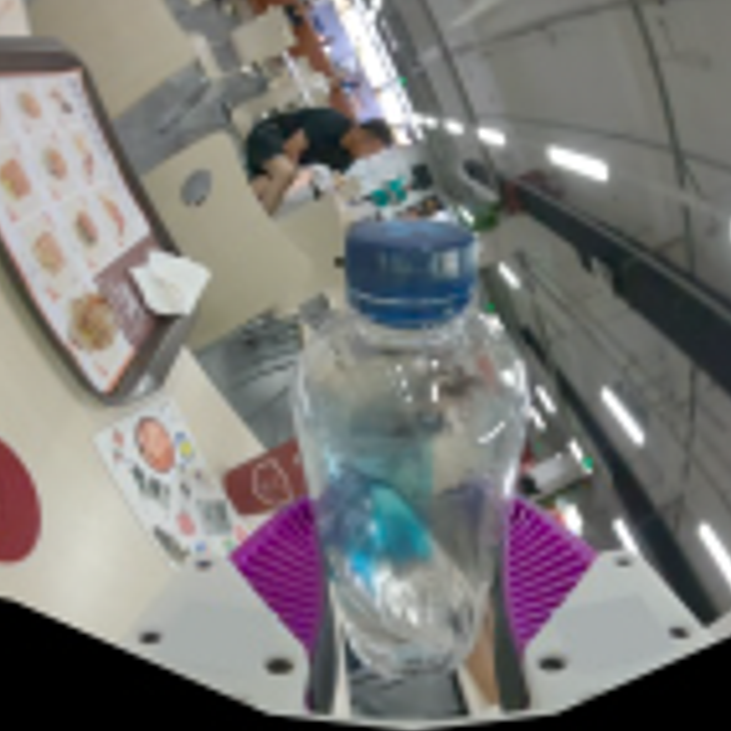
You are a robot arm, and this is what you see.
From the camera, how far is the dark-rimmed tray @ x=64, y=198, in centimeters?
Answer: About 36.7 cm.
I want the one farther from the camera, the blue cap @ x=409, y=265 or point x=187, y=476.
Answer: Point x=187, y=476 is the farther one.
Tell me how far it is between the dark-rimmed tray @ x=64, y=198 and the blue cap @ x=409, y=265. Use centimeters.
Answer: 46.2 cm
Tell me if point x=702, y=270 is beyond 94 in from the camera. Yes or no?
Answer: yes
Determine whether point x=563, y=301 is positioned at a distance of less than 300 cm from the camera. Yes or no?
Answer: no
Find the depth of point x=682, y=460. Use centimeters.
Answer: It's 458.3 cm away.
